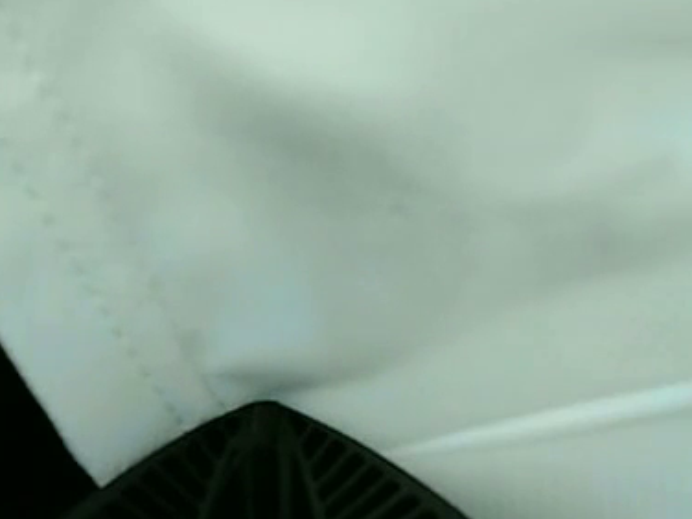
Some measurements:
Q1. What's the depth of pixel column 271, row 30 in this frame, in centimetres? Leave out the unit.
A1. 13.2

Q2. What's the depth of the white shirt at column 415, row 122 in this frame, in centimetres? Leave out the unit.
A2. 13.7

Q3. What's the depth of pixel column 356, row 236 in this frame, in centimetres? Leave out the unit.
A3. 14.2

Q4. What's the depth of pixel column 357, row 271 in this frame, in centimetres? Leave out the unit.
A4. 14.3

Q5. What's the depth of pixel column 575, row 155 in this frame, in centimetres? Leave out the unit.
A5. 14.2

